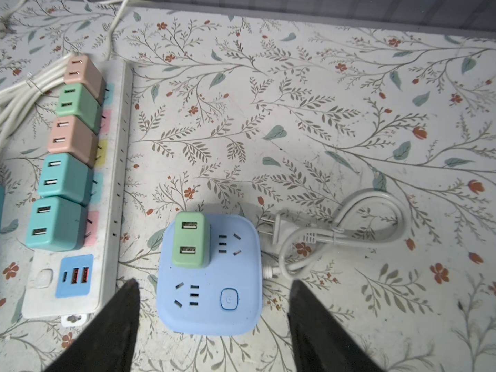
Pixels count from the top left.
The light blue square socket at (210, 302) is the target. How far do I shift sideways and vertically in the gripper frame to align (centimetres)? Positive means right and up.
-0.2, -11.3

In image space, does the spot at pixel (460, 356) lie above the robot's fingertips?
no

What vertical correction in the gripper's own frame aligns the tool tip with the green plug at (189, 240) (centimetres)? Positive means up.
-5.0

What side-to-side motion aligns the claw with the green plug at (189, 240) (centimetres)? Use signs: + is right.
-1.8

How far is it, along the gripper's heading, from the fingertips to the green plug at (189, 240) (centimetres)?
7.8

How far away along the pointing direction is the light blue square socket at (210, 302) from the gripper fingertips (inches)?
2.8

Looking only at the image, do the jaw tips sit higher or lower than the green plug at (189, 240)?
lower

